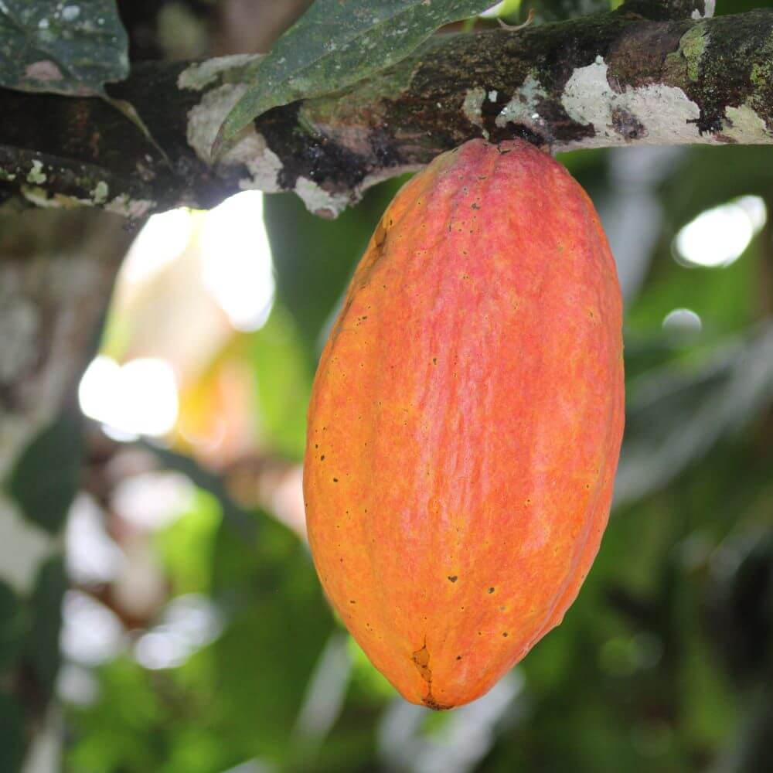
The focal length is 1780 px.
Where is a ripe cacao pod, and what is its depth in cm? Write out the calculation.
Location: (466, 423)
Edges: (429, 706), (508, 145)
Size in the image = √((508 − 429)² + (706 − 145)²) = 567 px
True size ≈ 17.5 cm
Distance from the camera = focal length × true size ÷ size in the image = 1780 × 17.5 ÷ 567 = 54.9 cm
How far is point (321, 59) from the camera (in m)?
0.547
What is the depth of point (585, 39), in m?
0.562
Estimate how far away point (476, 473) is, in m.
0.539
